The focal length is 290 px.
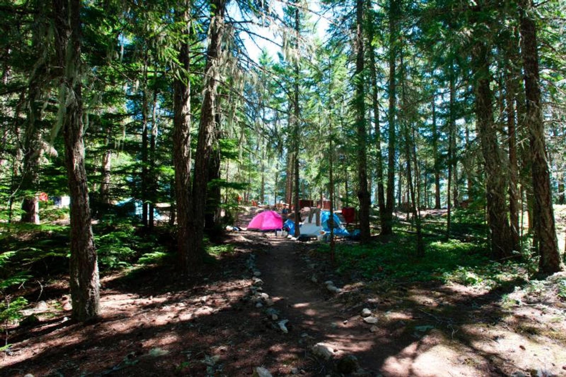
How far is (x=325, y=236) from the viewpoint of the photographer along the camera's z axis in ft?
47.0

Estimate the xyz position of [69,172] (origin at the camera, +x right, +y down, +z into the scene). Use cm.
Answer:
(-388, -29, 523)

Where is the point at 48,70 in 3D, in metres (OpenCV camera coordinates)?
(-3.60, -1.81, 4.42)

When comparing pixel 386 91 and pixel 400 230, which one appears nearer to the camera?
pixel 386 91

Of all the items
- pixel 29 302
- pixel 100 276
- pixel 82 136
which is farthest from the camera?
pixel 100 276

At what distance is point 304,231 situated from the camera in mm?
16969

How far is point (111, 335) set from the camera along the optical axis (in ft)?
15.7

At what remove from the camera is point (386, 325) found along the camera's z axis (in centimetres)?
476

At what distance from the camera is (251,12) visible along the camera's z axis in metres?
8.46

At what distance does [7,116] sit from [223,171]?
16.4 m

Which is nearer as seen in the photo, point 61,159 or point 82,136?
point 82,136

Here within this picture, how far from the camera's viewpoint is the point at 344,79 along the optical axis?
9.85m

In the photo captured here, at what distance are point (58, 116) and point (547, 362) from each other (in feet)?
23.3

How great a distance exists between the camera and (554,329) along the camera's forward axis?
4.30 meters

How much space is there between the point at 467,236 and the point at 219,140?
12031 mm

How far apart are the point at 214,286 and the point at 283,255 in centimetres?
435

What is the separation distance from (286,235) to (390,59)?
34.9 feet

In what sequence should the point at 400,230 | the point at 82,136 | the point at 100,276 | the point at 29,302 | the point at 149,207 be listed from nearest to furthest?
the point at 82,136, the point at 29,302, the point at 100,276, the point at 149,207, the point at 400,230

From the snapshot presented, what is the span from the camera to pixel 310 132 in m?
8.05

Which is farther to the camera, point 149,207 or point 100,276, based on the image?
point 149,207

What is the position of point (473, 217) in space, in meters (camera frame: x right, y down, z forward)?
(11.09, 1.67, 16.78)

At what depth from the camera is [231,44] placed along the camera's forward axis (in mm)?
6949

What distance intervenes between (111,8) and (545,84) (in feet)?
32.9
